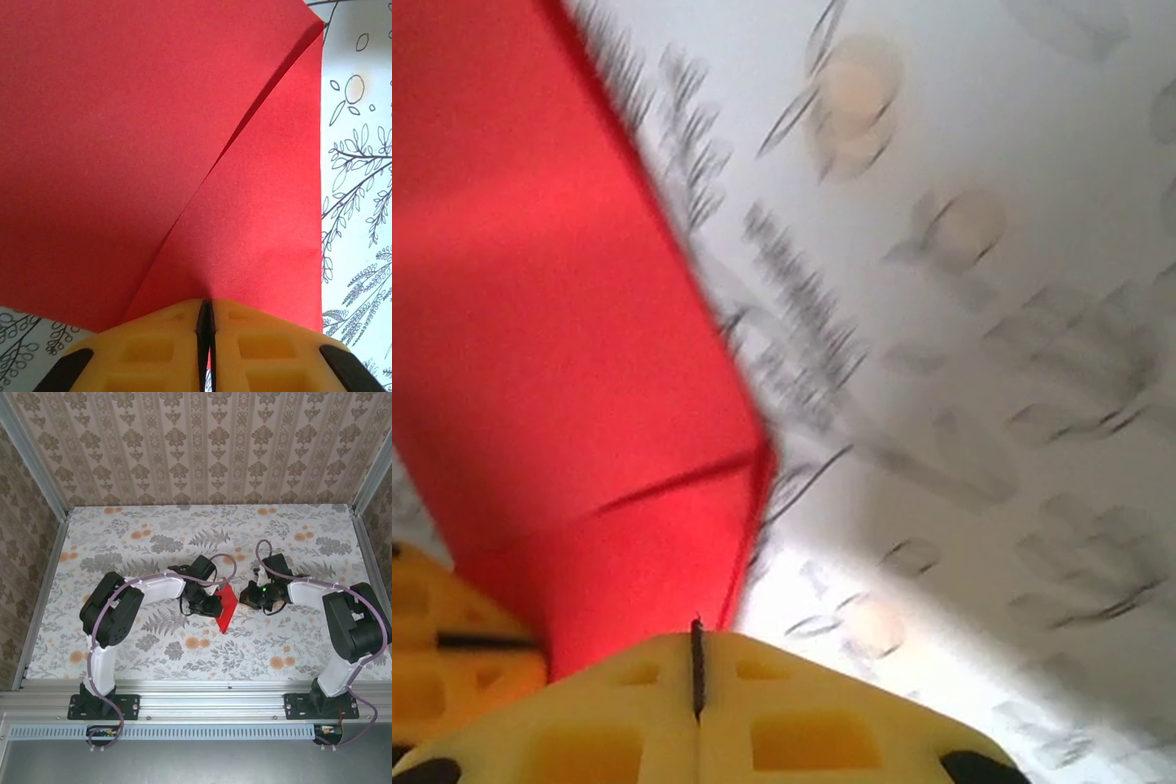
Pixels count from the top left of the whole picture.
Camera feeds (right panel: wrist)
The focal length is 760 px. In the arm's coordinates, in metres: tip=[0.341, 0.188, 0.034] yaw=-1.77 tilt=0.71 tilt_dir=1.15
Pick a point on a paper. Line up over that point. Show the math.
Paper: pixel (511, 285)
Spot straight below the gripper: (798, 587)
Error right in the picture ≈ -0.058 m
Error up in the picture ≈ 0.038 m
Picture right, in the arm's axes = (cos(yaw), sin(yaw)) = (cos(-1.77), sin(-1.77)) = (-0.198, -0.980)
Picture up, in the arm's axes = (-sin(yaw), cos(yaw)) = (0.980, -0.198)
Move = error right * picture right + error up * picture up = -0.058 * (-0.198, -0.980) + 0.038 * (0.980, -0.198) = (0.049, 0.049) m
Target = tip + move = (0.341, 0.188) + (0.049, 0.049) = (0.390, 0.237) m
Length of the move = sqrt(0.049^2 + 0.049^2) = 0.069 m
Lined up to begin with (within 0.02 m)? 0.069 >= 0.02, so no
